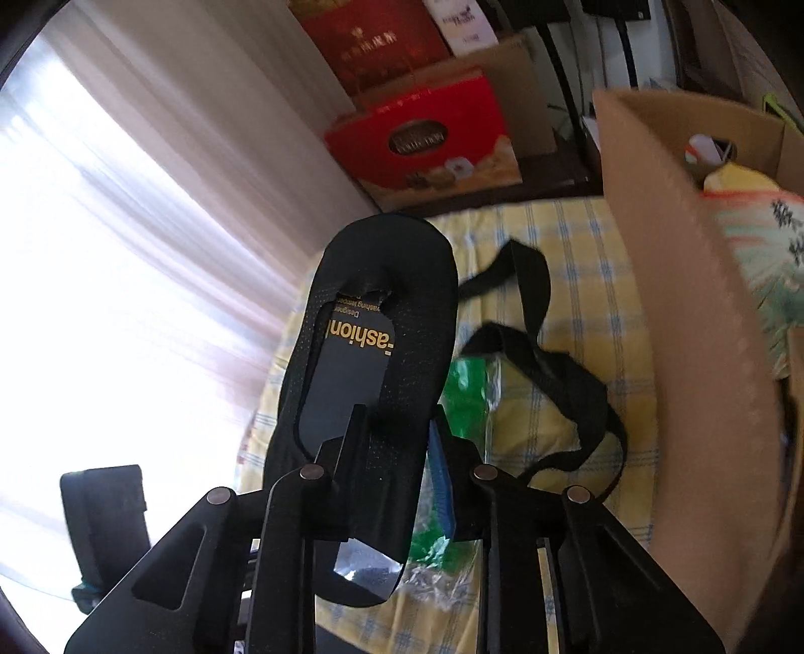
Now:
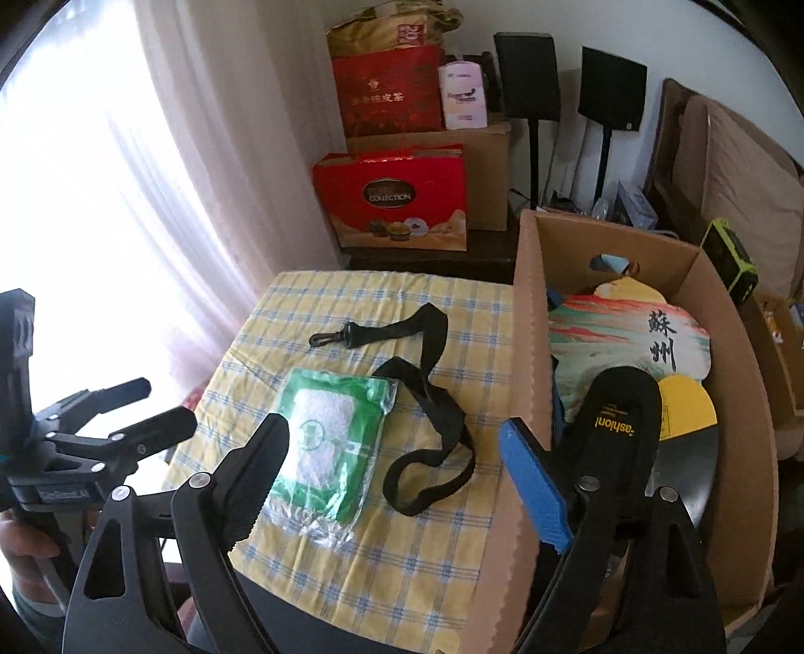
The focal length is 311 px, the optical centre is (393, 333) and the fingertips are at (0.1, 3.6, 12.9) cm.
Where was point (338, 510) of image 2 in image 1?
[444, 556]
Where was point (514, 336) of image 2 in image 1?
[636, 258]
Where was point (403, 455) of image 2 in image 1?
[527, 466]
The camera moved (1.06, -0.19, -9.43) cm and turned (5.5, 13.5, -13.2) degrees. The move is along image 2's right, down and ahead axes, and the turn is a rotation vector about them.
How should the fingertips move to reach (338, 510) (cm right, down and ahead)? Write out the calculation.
Same point in image 1: (444, 556)
Lens distortion: too large to triangulate
Depth by eye ≈ 22.7 cm
Right of the camera ≈ -4.6 cm
Down from the camera ≈ 14.8 cm
Offset = (right, down, depth) - fingertips = (-4.6, 14.8, 22.7) - (0.1, 3.6, 12.9) = (-4.7, 11.2, 9.8) cm
Between the fingers? no
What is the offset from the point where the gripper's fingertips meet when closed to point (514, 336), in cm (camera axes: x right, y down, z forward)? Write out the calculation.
Same point in image 1: (636, 258)
Lens distortion: too large to triangulate
Depth by eye ≈ 30.9 cm
Right of the camera ≈ 12.7 cm
Down from the camera ≈ 0.3 cm
Offset = (right, down, depth) - fingertips = (12.7, 0.3, 30.9) - (0.1, 3.6, 12.9) = (12.6, -3.3, 18.0) cm
Between the fingers? no
